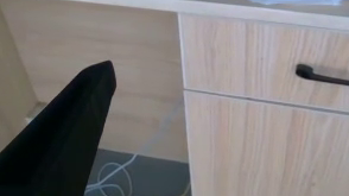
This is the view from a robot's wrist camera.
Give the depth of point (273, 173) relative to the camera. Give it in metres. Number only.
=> 0.587
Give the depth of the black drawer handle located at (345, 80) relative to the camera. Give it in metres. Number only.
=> 0.426
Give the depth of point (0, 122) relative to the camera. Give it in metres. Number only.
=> 1.212
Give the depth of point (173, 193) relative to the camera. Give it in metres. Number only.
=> 1.237
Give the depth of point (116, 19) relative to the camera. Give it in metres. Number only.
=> 1.013
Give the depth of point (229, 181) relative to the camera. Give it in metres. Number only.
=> 0.630
